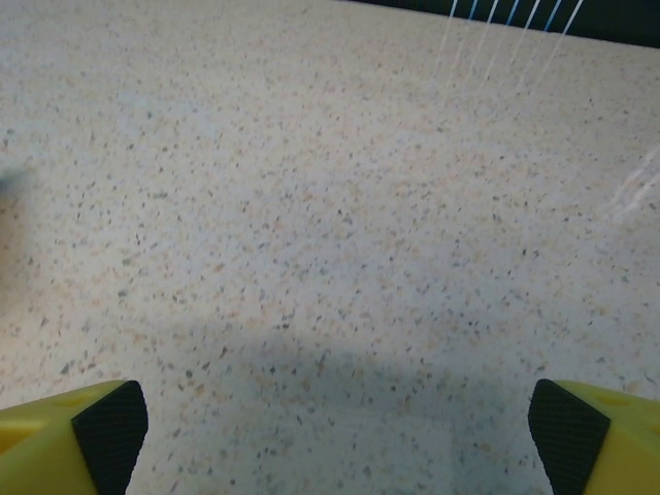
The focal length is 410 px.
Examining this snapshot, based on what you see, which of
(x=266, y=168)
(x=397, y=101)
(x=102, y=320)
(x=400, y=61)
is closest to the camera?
(x=102, y=320)

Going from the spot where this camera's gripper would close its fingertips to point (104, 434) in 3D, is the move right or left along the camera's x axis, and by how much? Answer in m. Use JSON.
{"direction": "left", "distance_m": 0.046}

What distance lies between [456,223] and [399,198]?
34 millimetres

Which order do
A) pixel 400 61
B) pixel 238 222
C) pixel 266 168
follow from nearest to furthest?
1. pixel 238 222
2. pixel 266 168
3. pixel 400 61

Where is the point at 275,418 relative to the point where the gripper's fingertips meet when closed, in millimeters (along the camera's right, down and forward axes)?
(-23, 29, 60)

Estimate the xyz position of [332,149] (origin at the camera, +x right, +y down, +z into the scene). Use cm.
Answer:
(0.1, -6.4, 25.0)

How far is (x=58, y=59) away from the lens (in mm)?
286

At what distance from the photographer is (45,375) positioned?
0.155 meters

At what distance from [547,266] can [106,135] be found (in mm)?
262

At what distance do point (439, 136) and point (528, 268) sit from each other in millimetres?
108

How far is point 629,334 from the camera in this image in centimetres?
18.8

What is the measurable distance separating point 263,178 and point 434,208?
0.098m

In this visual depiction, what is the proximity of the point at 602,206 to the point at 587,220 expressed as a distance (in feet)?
0.061

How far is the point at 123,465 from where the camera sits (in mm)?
84

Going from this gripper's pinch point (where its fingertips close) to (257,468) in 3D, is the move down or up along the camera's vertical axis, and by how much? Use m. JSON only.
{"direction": "down", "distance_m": 0.043}

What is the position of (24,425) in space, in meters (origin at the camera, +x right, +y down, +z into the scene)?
(-0.053, 0.030, 0.069)

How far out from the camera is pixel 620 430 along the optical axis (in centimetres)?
6.5

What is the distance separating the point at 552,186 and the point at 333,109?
0.149 metres

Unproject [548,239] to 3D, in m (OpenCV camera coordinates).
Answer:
(0.119, -0.007, 0.220)

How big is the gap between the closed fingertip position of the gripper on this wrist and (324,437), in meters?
0.067

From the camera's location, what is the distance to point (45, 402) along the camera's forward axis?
3.07 inches

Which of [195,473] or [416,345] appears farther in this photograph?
[416,345]

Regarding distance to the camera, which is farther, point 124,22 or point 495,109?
point 124,22

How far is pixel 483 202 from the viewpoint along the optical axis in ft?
0.766

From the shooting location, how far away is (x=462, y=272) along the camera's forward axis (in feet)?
0.663

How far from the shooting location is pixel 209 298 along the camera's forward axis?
18.1 centimetres

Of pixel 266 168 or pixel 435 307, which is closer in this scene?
pixel 435 307
